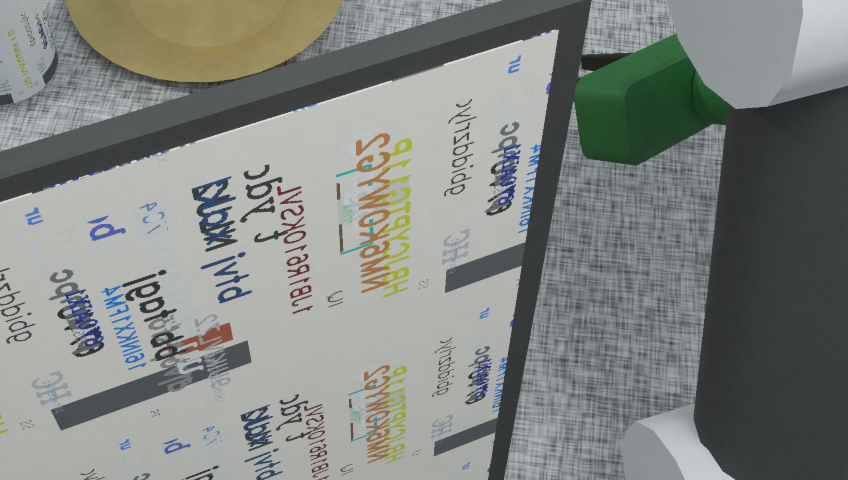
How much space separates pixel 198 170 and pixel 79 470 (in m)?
0.14

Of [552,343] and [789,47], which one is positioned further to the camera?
[552,343]

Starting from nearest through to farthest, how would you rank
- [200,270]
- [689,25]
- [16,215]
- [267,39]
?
[16,215], [200,270], [689,25], [267,39]

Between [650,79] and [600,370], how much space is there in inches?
8.31

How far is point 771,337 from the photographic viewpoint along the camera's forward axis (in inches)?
18.97

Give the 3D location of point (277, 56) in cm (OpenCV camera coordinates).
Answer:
(-10.2, -12.8, 89.1)

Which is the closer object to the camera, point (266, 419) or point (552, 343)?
point (266, 419)

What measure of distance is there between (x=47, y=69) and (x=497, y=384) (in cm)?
50.6

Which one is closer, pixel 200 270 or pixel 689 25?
pixel 200 270

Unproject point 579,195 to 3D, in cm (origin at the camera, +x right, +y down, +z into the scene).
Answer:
(10.3, -3.0, 84.8)

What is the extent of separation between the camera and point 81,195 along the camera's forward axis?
31.0 centimetres

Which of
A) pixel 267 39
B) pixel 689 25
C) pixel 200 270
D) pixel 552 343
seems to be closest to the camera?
pixel 200 270

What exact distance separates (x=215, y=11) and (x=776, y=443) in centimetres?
56.4

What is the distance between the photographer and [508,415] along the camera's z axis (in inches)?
20.84

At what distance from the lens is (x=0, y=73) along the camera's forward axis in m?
0.85

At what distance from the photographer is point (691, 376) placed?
2.540ft

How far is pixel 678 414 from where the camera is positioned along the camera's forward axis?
0.58 meters

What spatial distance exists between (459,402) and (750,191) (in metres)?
0.14

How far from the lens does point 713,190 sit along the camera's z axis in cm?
85.3

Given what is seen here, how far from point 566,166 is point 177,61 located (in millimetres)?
280

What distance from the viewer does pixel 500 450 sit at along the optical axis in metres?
0.56

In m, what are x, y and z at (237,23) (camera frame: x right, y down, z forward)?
(-0.135, -0.156, 0.923)

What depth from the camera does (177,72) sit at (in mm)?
881
